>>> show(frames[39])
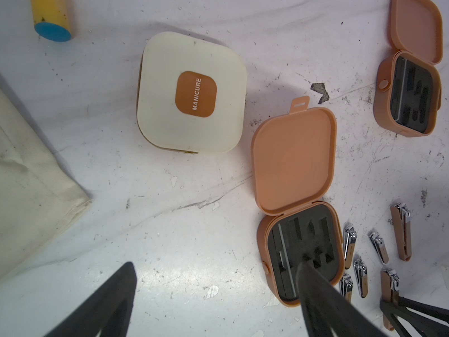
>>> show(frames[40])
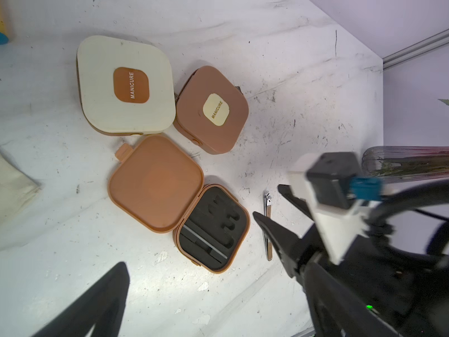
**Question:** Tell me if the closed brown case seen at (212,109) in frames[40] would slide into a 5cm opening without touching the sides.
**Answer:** No.

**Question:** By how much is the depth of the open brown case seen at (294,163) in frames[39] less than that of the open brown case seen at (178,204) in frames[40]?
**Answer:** 5.0cm.

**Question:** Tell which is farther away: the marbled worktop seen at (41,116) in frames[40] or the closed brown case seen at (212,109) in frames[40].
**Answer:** The closed brown case.

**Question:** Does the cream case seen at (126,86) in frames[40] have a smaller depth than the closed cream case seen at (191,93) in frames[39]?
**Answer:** No.

